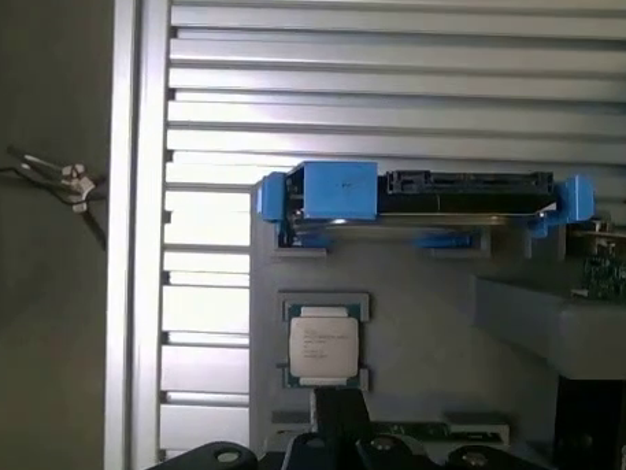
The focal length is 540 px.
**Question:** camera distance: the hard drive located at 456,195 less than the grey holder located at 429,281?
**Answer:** yes

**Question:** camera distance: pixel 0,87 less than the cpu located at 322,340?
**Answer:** no

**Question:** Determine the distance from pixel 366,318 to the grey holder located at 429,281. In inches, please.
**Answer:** 1.9 in

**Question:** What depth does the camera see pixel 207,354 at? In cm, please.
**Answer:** 35.1 cm

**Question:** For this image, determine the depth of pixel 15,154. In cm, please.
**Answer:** 113.9 cm

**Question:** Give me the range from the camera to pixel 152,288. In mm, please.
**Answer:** 350 mm

